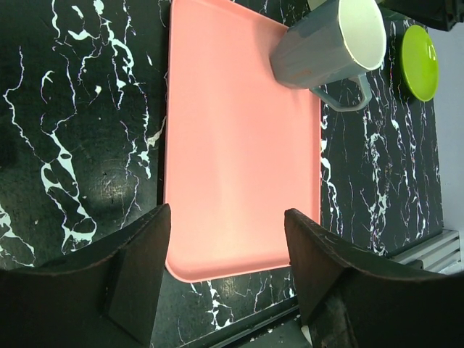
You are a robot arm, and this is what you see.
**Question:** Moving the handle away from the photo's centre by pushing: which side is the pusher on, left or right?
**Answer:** left

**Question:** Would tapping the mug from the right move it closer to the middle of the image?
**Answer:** yes

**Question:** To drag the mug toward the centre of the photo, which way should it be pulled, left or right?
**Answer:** left

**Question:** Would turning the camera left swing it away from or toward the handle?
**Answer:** away from

